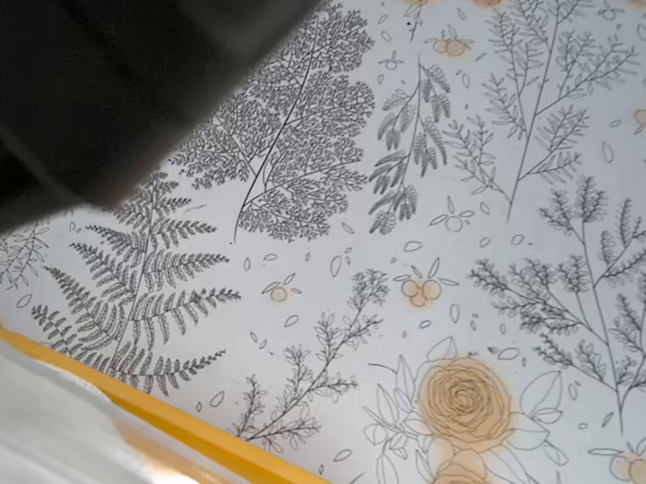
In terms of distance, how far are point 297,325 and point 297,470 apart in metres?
0.10

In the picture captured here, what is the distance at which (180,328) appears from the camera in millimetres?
277

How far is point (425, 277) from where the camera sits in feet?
1.03

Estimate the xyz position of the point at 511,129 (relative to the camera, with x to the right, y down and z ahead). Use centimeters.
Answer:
(9.0, -5.2, 36.1)

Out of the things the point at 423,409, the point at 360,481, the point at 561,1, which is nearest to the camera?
the point at 360,481

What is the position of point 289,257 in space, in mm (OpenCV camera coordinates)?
(-19, 8, 305)

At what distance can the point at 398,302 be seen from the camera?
305 millimetres

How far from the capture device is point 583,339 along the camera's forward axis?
0.31 metres

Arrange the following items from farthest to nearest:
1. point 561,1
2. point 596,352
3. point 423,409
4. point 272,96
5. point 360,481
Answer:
point 561,1, point 272,96, point 596,352, point 423,409, point 360,481

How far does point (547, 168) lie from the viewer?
354 mm

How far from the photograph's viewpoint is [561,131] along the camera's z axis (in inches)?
14.39

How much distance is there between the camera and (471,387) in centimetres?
29.2

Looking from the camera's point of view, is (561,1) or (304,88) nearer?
(304,88)

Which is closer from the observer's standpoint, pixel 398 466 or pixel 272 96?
pixel 398 466

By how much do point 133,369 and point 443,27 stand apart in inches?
10.14

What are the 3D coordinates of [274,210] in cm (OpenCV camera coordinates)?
(-2.7, -1.5, 31.6)

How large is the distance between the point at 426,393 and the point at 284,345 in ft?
0.21

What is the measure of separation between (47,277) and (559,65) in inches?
11.71

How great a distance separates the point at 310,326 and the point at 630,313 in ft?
0.47

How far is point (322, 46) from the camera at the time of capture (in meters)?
0.37

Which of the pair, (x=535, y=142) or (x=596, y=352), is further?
(x=535, y=142)

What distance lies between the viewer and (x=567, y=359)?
30.7 cm

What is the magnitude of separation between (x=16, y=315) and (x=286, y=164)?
162 millimetres
